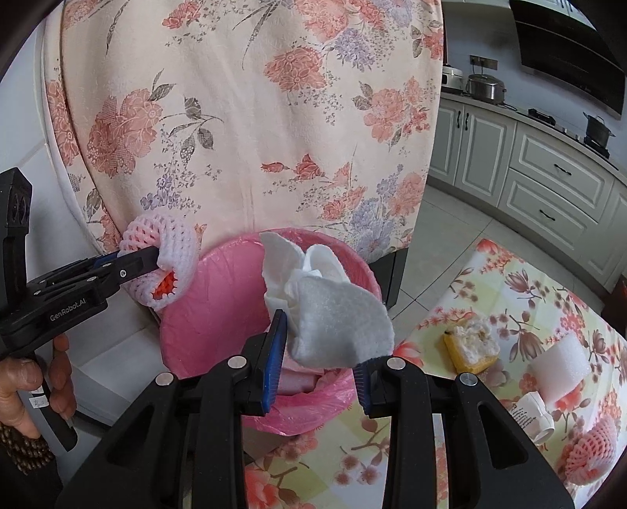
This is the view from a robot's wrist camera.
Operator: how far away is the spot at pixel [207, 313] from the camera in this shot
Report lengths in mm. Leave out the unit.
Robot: 309
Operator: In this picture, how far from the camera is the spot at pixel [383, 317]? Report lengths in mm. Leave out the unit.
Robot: 93
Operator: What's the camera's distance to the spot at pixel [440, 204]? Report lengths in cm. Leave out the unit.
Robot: 155.4
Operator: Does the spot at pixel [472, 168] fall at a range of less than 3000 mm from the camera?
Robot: yep
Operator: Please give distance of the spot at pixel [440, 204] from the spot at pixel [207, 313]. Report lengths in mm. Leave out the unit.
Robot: 1699
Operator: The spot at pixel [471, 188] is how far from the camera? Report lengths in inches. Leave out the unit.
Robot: 55.6
